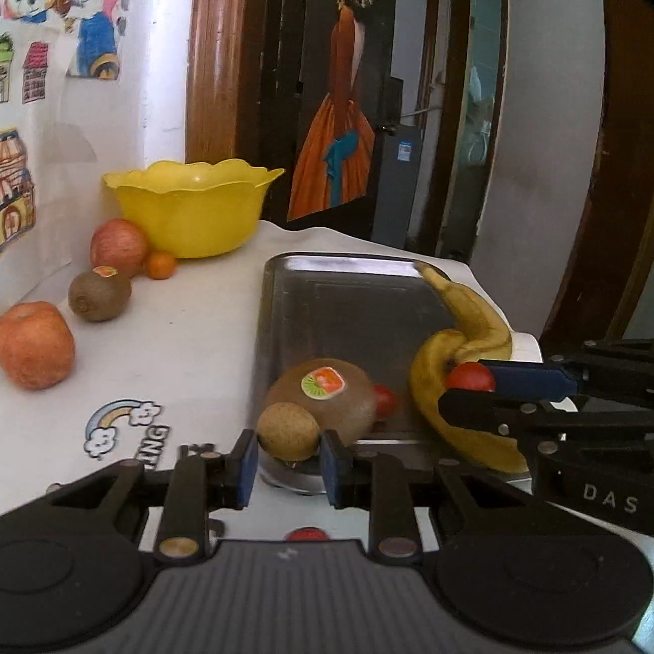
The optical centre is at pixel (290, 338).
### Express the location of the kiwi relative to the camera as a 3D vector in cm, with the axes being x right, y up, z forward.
(-16.0, 4.6, 28.7)

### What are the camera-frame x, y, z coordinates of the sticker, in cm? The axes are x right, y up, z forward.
(1.8, -1.7, 18.8)

